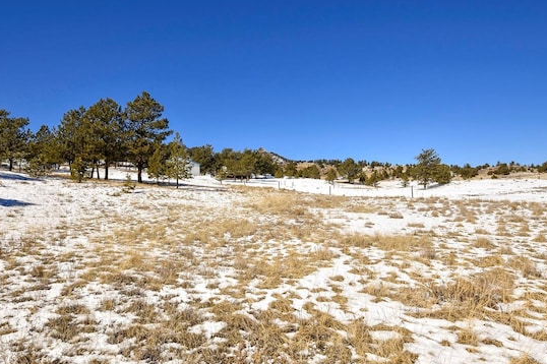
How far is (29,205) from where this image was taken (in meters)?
17.1

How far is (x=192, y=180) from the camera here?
63304 millimetres

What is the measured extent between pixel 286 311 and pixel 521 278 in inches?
285

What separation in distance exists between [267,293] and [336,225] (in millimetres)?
10340

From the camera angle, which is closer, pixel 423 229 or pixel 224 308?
pixel 224 308

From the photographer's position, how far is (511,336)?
16.5ft

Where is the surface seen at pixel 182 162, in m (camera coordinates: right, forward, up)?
(-13.64, 39.80, 2.81)

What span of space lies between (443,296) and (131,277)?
841 centimetres

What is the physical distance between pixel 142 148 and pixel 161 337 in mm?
34503

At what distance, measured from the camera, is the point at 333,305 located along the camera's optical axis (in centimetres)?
626

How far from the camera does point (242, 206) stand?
24.7 metres

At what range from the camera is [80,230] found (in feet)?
42.0

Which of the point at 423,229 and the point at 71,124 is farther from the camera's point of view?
the point at 71,124

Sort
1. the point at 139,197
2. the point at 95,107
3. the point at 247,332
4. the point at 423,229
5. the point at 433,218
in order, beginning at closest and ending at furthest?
the point at 247,332 < the point at 423,229 < the point at 433,218 < the point at 139,197 < the point at 95,107

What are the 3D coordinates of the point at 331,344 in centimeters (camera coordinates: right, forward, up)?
(101, 460, -283)

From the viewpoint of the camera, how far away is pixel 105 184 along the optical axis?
109 feet

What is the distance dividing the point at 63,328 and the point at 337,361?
16.3ft

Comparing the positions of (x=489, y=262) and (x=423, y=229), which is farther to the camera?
(x=423, y=229)

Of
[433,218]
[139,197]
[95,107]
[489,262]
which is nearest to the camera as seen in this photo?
[489,262]

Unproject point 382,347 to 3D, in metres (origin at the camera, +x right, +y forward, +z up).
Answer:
(1.85, 4.52, -2.83)

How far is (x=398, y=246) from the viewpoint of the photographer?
1131cm

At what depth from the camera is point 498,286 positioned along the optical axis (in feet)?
23.3

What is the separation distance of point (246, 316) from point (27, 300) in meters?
5.02
